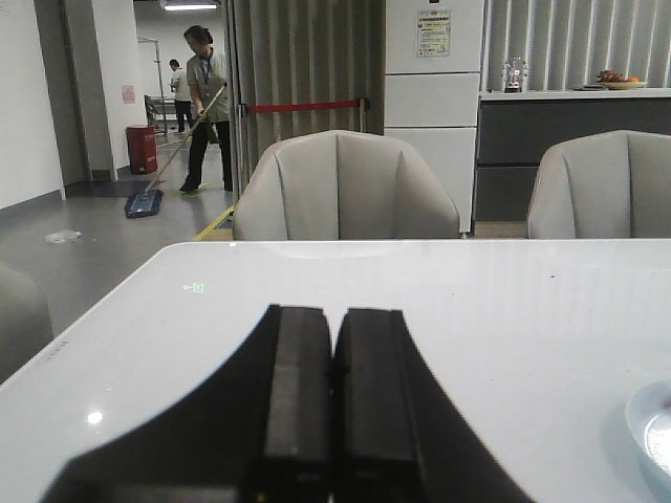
The range from the camera to point [566, 378] is 48.9 cm.
In camera coordinates, point [649, 179] has a depth of 108.0 cm.
Out of point [59, 425] and point [498, 339], closest to the camera is point [59, 425].
Point [105, 390] is at a depth of 48.3 cm.
From the camera's viewpoint, the farther of point [448, 301] and point [379, 373] is point [448, 301].
The distance of point [566, 378] from point [59, 425] is about 45.3 cm.
